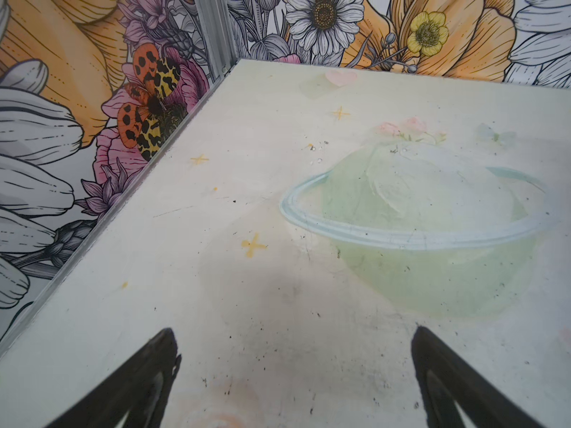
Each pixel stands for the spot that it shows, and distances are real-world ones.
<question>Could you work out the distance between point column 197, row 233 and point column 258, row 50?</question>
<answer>0.392 m.</answer>
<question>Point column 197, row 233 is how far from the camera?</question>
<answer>0.241 m.</answer>
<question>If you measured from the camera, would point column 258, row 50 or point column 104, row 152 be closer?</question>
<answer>Point column 104, row 152.</answer>
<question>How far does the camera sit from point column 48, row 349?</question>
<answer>0.195 m.</answer>
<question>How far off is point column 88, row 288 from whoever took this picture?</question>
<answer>0.220 m.</answer>
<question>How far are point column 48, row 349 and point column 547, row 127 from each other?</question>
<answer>0.559 m.</answer>
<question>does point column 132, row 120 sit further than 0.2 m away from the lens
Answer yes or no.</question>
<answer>Yes.</answer>
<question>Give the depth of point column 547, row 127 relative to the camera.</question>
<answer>0.287 m.</answer>
